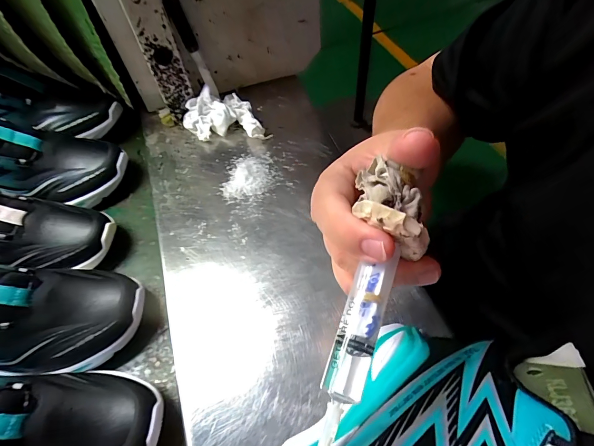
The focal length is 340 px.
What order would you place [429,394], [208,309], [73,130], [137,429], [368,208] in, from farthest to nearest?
[73,130] → [208,309] → [137,429] → [429,394] → [368,208]

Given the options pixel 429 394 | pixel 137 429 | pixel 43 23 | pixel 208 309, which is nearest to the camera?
pixel 429 394

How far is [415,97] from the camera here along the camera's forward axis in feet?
1.03

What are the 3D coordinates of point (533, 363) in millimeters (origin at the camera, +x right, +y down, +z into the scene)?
(139, 83, 203)

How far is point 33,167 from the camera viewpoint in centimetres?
39.8

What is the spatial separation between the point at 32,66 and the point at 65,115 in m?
0.06

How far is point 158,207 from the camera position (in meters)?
0.40

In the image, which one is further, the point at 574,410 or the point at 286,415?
the point at 286,415

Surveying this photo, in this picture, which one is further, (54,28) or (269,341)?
(54,28)

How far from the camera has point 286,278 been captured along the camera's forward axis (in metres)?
0.34

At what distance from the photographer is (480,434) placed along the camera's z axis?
5.70 inches

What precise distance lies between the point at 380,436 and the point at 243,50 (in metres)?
0.47

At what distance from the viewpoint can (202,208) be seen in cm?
39.5

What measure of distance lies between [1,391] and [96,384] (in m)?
0.06

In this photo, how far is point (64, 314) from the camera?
0.31 m

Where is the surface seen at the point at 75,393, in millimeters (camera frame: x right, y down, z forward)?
(-176, 135, 274)

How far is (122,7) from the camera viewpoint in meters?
0.35

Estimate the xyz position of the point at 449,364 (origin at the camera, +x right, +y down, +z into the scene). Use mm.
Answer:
(85, 79, 192)

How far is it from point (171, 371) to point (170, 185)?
0.21 meters

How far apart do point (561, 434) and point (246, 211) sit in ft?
1.04

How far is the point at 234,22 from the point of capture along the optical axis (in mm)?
437

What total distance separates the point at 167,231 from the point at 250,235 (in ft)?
0.30

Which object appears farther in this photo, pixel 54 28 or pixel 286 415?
pixel 54 28
